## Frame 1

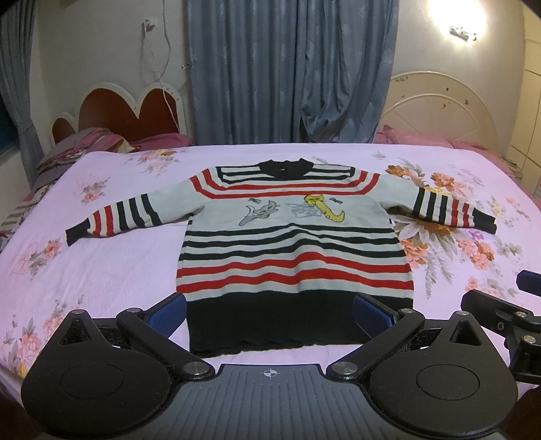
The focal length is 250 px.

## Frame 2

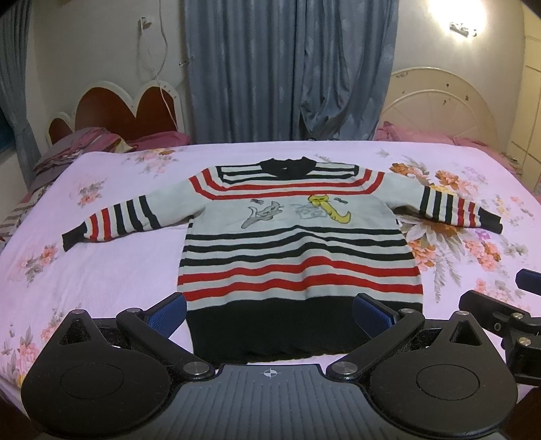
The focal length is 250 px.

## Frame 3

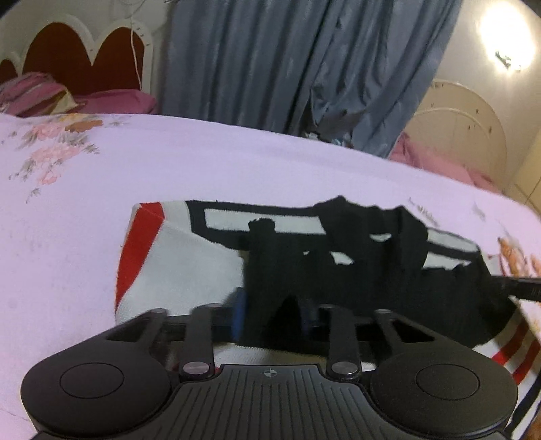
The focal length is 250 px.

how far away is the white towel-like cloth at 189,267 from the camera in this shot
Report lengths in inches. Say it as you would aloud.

six inches

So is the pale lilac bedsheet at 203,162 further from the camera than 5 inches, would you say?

yes

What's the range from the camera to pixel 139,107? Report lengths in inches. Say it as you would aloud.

forty-one inches

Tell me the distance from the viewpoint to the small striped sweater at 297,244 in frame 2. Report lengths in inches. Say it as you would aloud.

eighteen inches

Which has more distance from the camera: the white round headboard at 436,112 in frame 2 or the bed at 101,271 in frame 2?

the white round headboard

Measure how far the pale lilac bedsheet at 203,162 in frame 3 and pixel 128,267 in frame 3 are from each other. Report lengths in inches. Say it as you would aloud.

six inches

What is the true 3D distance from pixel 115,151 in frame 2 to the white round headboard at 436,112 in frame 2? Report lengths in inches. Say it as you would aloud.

one hundred inches

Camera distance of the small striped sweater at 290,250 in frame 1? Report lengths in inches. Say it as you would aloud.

eighteen inches

